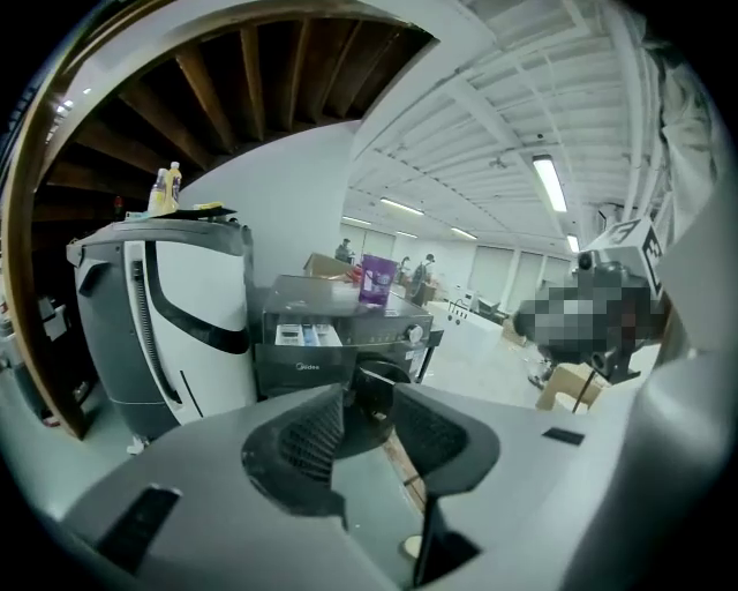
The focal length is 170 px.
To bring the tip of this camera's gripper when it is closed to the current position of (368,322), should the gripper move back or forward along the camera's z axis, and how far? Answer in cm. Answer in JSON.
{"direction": "forward", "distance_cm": 43.3}

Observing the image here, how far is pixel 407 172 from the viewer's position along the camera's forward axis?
2766 mm

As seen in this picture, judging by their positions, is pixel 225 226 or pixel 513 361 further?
pixel 513 361

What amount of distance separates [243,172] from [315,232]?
960mm

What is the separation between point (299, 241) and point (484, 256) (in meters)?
5.700

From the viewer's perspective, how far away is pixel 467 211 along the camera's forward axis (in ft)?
12.027

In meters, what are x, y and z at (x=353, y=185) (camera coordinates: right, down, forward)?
(-0.346, -2.830, 3.940)

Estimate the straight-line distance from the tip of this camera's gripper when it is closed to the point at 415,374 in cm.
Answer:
71.1

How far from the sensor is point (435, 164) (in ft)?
7.535

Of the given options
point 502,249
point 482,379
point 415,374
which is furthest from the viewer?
point 502,249

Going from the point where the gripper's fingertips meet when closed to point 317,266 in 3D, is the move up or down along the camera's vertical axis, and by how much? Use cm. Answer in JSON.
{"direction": "up", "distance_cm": 32.5}

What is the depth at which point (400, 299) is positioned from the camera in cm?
84.0

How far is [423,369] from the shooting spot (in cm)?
151.9

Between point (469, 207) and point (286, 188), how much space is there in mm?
3812

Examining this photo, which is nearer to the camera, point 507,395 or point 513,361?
point 507,395

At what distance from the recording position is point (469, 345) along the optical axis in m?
2.899

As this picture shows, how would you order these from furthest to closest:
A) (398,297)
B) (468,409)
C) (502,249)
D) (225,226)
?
(502,249)
(398,297)
(225,226)
(468,409)

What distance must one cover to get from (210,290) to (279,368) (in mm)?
409

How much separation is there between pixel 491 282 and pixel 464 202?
111.72 inches

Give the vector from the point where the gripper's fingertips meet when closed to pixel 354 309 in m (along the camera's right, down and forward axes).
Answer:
(-0.050, -0.011, 0.465)

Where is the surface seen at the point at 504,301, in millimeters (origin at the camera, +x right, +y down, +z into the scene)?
(4110, 140, 4415)

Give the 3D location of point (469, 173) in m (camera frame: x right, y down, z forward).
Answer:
(1.651, -1.988, 2.207)

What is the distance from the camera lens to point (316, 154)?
1.502 metres

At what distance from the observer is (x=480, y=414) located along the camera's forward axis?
5.8 centimetres

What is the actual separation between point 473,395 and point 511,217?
3.784 metres

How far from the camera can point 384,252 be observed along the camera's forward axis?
20.271 ft

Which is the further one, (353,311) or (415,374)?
(415,374)
